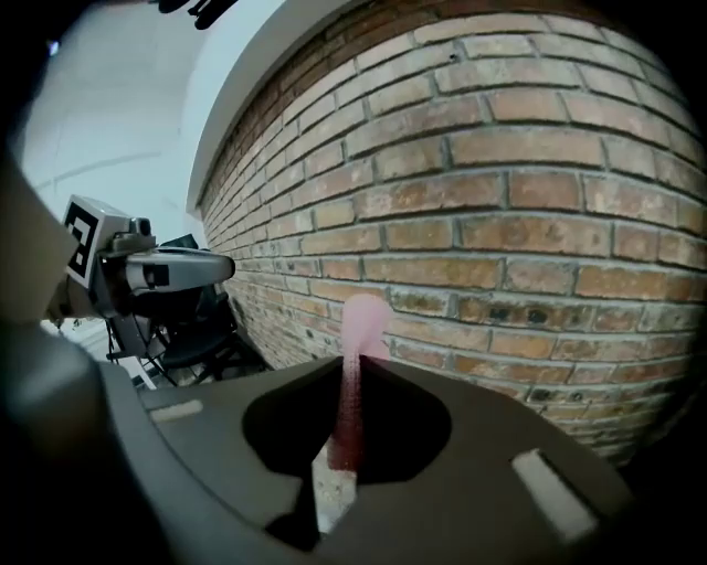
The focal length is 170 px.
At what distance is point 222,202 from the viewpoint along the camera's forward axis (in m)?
0.740

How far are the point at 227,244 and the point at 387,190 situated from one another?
1021 millimetres

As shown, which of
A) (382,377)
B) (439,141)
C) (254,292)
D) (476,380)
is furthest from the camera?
(254,292)

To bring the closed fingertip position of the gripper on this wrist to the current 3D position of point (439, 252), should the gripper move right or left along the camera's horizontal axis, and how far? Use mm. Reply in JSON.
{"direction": "right", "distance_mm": 139}

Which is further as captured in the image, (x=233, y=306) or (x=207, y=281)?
(x=233, y=306)

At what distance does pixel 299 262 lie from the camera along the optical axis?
0.454 meters

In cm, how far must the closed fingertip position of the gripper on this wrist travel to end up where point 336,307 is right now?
31.9

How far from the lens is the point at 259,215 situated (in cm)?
52.1

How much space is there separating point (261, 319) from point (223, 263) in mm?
826

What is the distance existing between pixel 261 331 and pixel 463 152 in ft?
3.794

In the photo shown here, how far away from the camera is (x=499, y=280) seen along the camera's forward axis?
0.650 feet

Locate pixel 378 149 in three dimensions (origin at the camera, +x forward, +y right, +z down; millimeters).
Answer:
(238, 41, -215)

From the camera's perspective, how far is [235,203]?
626 mm

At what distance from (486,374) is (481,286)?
183mm

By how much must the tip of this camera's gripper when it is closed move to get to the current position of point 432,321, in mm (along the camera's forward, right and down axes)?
(175, 150, 27)

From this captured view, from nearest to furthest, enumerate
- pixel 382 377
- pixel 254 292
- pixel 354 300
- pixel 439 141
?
pixel 382 377, pixel 354 300, pixel 439 141, pixel 254 292

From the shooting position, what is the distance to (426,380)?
0.205 feet

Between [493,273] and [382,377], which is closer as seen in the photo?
[382,377]

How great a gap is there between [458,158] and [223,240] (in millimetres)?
1195

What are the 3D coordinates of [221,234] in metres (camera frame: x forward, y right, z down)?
(0.888, -0.848, -0.277)

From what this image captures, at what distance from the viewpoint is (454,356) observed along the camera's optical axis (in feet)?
0.895

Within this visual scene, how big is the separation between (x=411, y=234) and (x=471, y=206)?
9.9cm

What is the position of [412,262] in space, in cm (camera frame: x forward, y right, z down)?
(27.2, 9.9, -2.6)

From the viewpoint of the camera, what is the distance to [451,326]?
263mm

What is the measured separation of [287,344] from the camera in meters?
0.718

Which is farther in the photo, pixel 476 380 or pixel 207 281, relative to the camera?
pixel 476 380

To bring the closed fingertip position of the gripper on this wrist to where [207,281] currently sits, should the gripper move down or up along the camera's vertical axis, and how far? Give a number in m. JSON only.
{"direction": "up", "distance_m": 0.049}
